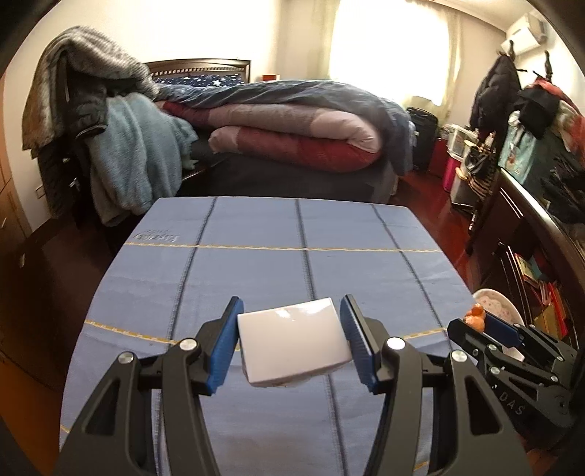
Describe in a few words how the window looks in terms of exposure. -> Overexposed and bright white
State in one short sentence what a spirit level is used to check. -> A spirit level checks whether a surface is perfectly horizontal or vertical.
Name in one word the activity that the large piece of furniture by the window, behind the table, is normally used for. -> Sleeping
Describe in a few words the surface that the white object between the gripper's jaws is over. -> A blue-grey surface with stripes
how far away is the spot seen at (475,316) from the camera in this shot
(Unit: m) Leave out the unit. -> 0.136
